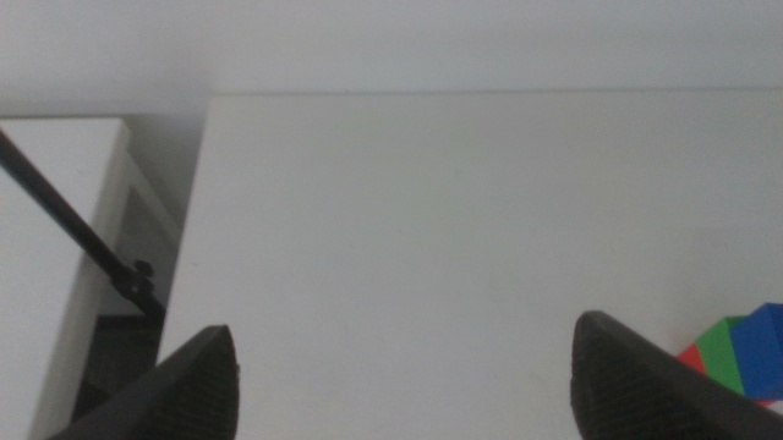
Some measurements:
Report fingertip-to-small deep-blue cube range. I need it in m. Roughly is fine. Leave out the unit.
Answer:
0.36
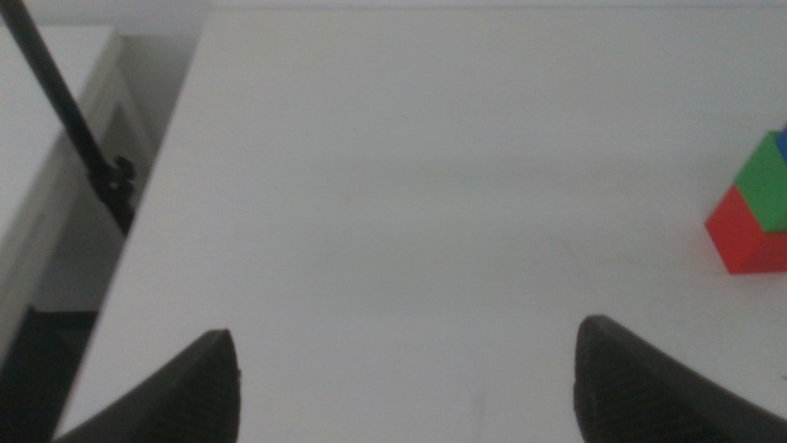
Report fingertip-to-green cube range. I need it in m. Roughly is fine. Leave out the unit.
Answer:
0.36
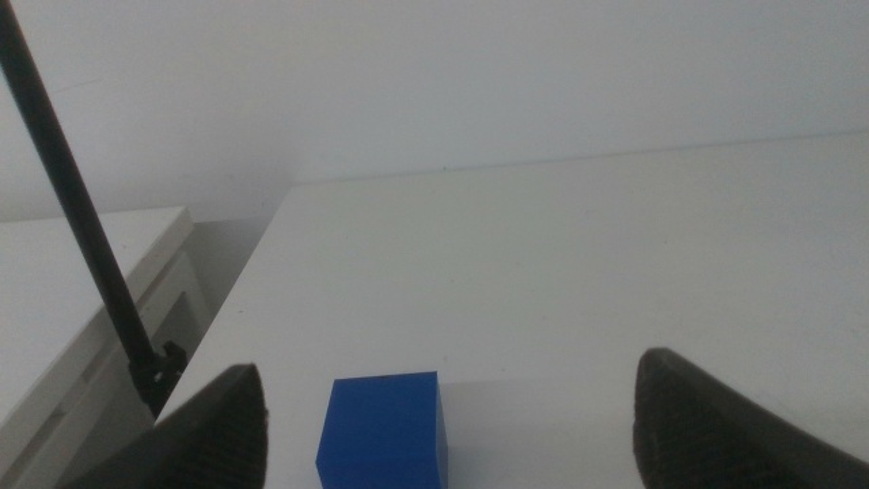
Report fingertip-to-small deep-blue cube range. I need it in m. Roughly is fine. Leave out the unit.
Answer:
0.15
